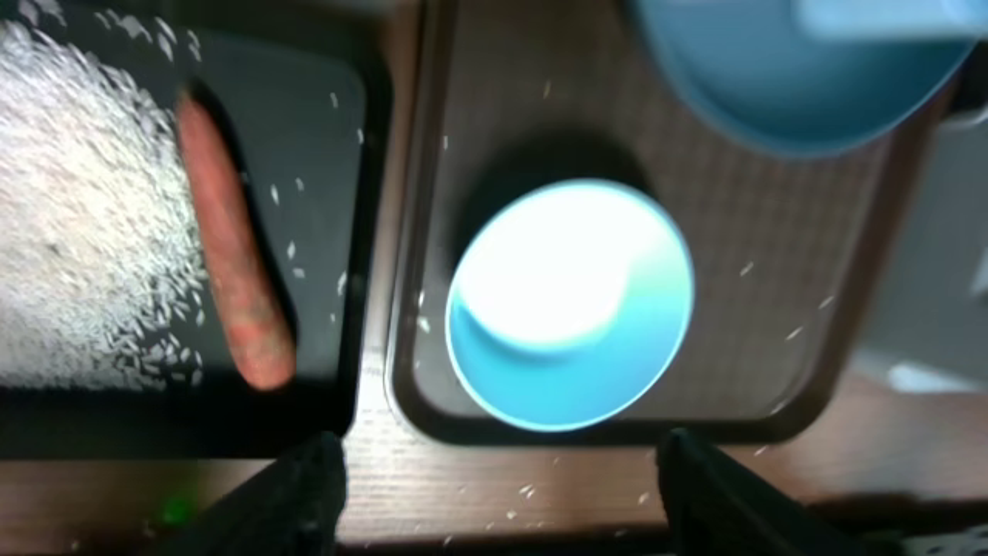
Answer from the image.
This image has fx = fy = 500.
(1) Could you work out the 3D offset from the gripper's fingertips to the carrot? Three numbers please, in inches, along the camera axes: x forward, y left, z up.
Solution: (4.9, 4.1, 0.5)
